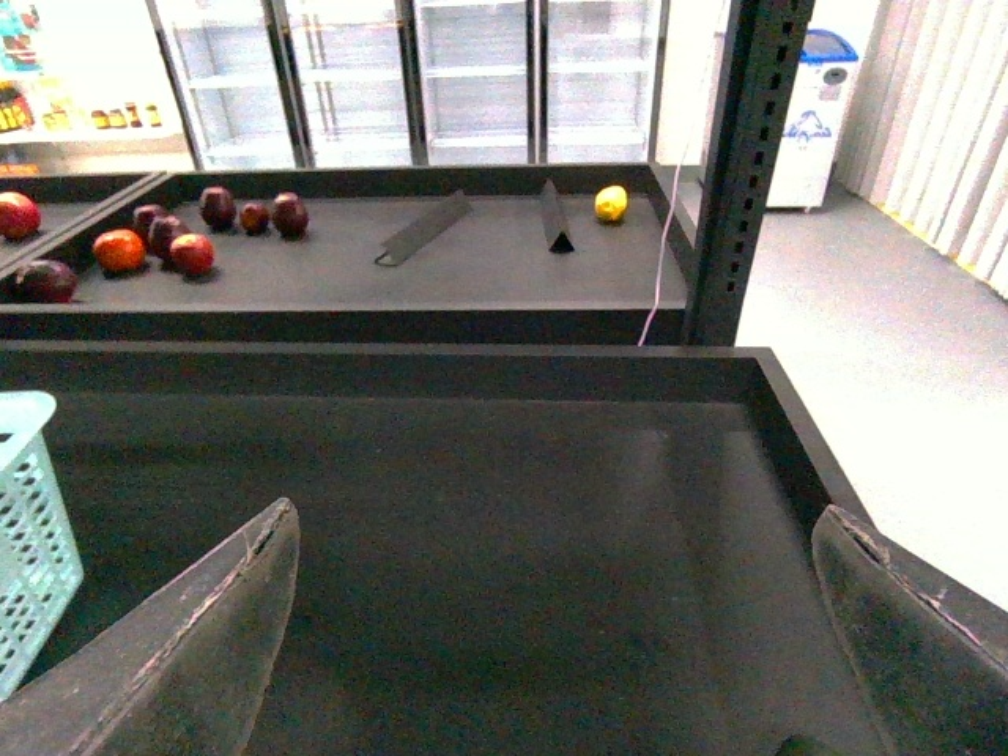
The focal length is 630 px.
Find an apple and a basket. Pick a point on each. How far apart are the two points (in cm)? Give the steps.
Apple: at (19, 213), depth ≈ 135.8 cm
Basket: at (40, 563), depth ≈ 50.8 cm
Gap across the image ≈ 85.7 cm
Depth gap = 135.8 - 50.8 = 85.0 cm
Straight-line distance = √(gap across the image² + depth gap²) = √(85.7² + 85.0²) = 120.7 cm
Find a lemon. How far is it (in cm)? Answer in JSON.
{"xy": [610, 200], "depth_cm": 132.7}
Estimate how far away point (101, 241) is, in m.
1.19
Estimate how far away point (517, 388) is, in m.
0.81
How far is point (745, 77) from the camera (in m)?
0.63
